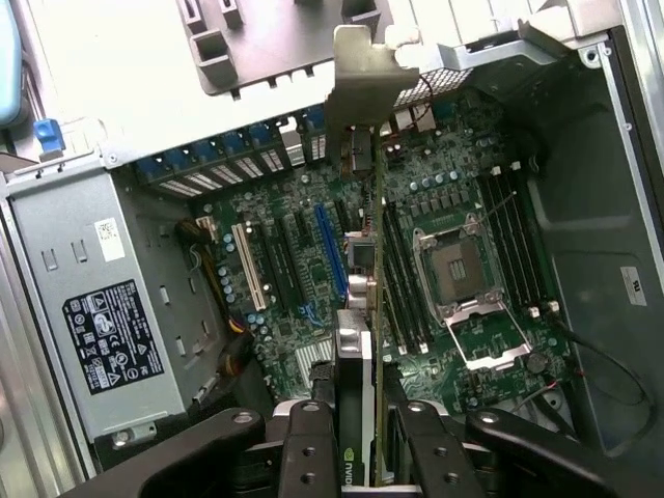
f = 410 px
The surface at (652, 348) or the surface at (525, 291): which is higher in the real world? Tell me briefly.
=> Of the surface at (652, 348) and the surface at (525, 291), the surface at (652, 348) is higher.
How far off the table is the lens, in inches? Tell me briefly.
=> The camera is 16.2 inches above the table.
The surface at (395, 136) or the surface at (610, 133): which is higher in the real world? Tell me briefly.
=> The one that's higher is the surface at (610, 133).
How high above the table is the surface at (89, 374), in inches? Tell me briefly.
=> Relative to the table, the height of the surface at (89, 374) is 5.8 inches.
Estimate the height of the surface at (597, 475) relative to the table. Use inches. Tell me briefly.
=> Measured up from the table, the surface at (597, 475) is at 13.1 inches.
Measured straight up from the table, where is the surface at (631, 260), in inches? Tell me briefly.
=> Measured up from the table, the surface at (631, 260) is at 4.5 inches.
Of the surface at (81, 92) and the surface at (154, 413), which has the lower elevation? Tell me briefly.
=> Of the surface at (81, 92) and the surface at (154, 413), the surface at (81, 92) is lower.
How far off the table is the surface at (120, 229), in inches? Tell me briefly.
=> The surface at (120, 229) is 6.0 inches above the table.
